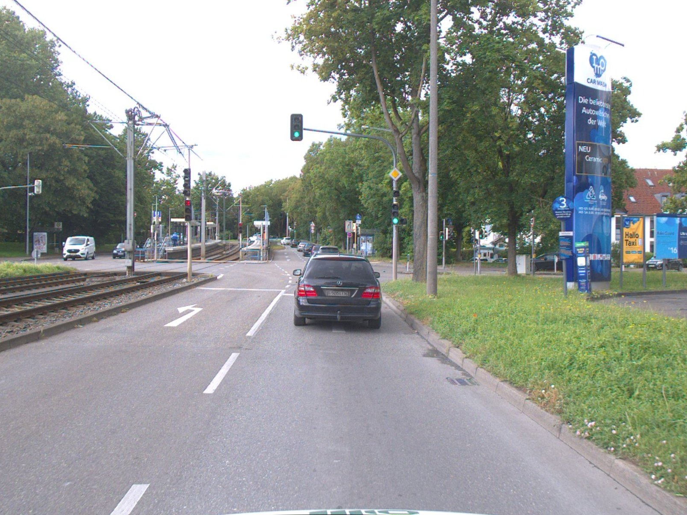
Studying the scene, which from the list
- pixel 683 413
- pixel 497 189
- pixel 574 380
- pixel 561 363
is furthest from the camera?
pixel 497 189

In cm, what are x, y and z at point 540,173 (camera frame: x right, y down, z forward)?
(748, -305, 2647)

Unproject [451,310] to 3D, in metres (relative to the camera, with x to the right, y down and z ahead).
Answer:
(2.27, 1.05, 14.67)

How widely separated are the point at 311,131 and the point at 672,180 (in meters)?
16.8

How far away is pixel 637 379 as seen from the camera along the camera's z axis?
21.1 feet

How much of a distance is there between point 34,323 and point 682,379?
10888 millimetres

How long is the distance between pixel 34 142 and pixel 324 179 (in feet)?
99.6

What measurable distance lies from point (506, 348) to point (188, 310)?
9.46 m

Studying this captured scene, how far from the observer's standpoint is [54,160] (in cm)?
7270

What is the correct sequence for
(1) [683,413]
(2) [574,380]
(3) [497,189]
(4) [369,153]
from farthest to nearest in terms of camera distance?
(4) [369,153], (3) [497,189], (2) [574,380], (1) [683,413]

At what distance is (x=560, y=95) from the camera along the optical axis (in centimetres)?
2669

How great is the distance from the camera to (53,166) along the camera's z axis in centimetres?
7188

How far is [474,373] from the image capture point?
9.28 meters

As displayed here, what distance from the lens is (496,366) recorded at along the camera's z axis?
870 cm

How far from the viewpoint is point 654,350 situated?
7.53 m

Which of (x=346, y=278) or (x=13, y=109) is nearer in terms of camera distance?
(x=346, y=278)

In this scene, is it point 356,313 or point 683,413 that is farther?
point 356,313

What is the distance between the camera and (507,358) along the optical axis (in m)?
8.67

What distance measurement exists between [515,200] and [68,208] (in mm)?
58040

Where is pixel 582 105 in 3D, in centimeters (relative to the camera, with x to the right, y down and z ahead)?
(748, -454, 2193)

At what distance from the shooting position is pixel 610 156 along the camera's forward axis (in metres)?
26.5

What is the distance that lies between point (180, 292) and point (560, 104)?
1563cm

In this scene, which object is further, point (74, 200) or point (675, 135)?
point (74, 200)
